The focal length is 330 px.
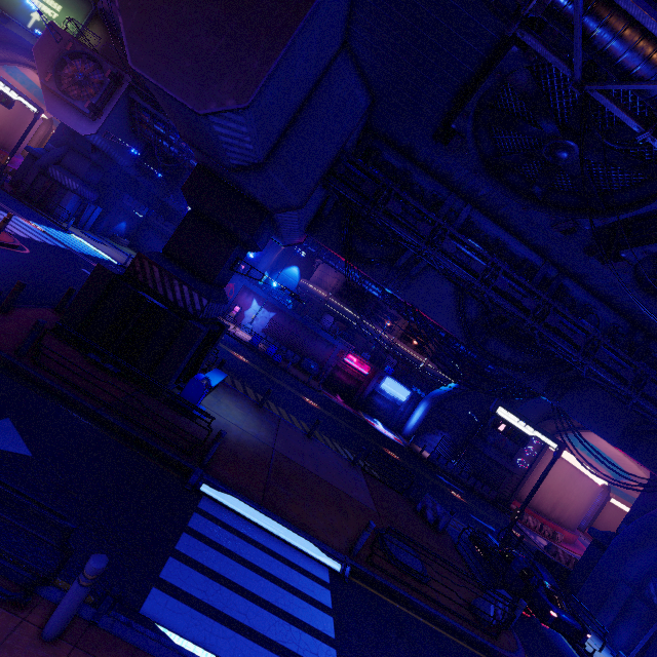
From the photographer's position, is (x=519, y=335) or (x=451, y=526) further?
(x=451, y=526)

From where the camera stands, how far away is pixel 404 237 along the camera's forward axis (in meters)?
12.3

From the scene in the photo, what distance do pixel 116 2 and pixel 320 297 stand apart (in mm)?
34415

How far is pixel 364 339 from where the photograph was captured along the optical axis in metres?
42.8

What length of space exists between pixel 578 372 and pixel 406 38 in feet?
51.2

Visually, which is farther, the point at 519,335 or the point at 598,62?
the point at 519,335

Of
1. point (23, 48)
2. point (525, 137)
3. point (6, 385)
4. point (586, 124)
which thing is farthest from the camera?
point (23, 48)

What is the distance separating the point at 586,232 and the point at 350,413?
23184mm

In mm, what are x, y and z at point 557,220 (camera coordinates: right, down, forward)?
(6782, -3202, 9711)

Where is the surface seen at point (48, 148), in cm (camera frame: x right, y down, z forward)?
(-2641, -1701, 3102)

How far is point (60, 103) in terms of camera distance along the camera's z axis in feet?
86.2

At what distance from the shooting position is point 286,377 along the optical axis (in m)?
27.8

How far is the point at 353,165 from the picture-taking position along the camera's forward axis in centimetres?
1247

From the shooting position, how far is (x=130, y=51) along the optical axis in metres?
6.95

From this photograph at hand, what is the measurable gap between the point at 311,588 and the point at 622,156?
12057mm

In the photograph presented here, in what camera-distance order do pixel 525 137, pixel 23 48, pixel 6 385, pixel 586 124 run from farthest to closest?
pixel 23 48
pixel 525 137
pixel 6 385
pixel 586 124

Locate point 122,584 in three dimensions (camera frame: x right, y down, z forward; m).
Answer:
(-3.29, 4.10, 5.25)

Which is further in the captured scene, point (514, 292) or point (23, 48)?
point (23, 48)

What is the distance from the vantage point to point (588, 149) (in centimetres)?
737

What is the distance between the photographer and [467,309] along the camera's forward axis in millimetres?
16312

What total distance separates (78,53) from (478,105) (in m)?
33.1

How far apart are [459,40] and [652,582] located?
23.7 m

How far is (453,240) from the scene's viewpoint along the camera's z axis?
1248 centimetres
